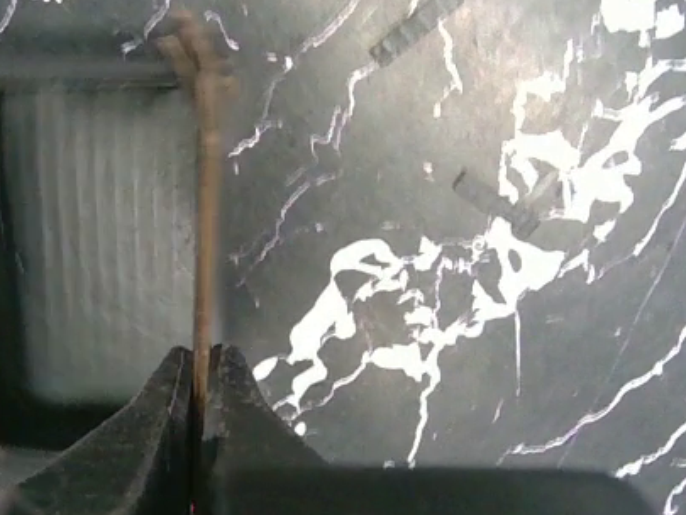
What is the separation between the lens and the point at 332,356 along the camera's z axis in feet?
0.844

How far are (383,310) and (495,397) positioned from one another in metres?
0.052

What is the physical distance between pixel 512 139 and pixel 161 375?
153 millimetres

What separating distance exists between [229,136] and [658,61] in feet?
0.427

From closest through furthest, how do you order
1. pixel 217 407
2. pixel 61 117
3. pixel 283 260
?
1. pixel 217 407
2. pixel 61 117
3. pixel 283 260

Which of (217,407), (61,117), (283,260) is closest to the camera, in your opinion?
(217,407)

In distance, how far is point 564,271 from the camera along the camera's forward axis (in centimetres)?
25.3

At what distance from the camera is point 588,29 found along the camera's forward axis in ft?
0.751

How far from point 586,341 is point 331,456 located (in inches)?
3.83

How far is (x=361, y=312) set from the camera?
0.253 m

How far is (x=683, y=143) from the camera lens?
24.2cm

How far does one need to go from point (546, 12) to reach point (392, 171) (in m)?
0.064

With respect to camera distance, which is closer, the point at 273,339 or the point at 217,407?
the point at 217,407

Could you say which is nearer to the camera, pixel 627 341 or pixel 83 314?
pixel 83 314

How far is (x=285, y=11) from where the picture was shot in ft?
0.724

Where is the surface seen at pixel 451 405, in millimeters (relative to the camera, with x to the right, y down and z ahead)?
(37, 52, 266)

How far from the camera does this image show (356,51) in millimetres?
226

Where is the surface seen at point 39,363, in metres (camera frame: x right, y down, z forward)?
(-0.105, 0.036, 0.241)

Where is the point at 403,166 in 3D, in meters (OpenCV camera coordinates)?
(0.018, -0.029, 0.238)

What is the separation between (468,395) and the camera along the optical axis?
265 millimetres

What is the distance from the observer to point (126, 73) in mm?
217

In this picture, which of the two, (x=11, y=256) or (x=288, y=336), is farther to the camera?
(x=288, y=336)

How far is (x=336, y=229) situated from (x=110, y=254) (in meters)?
0.074
